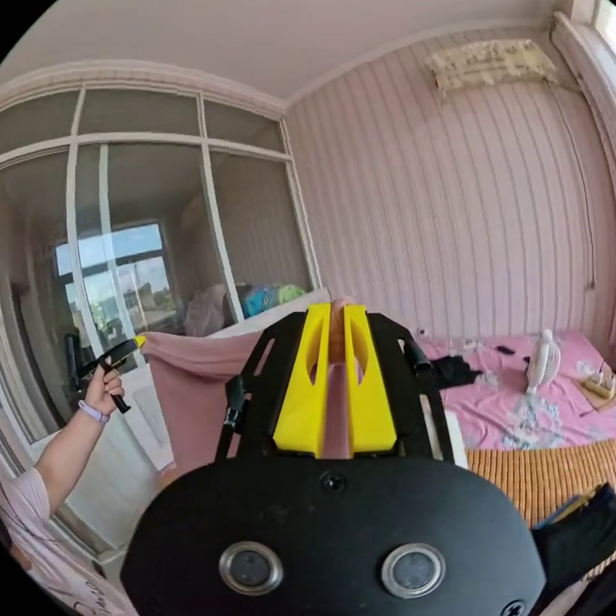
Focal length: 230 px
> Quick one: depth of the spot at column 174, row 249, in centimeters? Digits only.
162
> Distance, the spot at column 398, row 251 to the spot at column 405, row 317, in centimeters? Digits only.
64
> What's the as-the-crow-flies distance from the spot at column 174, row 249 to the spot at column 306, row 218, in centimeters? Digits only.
144
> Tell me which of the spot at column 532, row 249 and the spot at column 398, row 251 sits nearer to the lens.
spot at column 532, row 249
